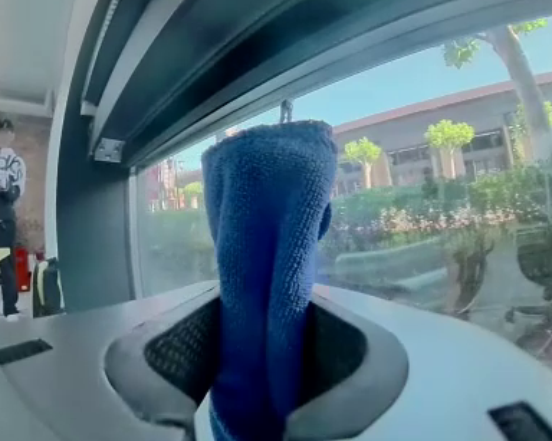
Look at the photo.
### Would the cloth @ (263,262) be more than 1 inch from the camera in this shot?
Yes

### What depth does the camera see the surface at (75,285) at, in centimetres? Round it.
26 centimetres.

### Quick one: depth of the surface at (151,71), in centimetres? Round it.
I'd estimate 11 centimetres.

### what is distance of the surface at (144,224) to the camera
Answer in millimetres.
Roughly 325 millimetres from the viewpoint.

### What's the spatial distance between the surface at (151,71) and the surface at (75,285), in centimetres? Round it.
About 35 centimetres, straight-line.

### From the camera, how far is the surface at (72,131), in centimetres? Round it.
The depth is 24 centimetres.

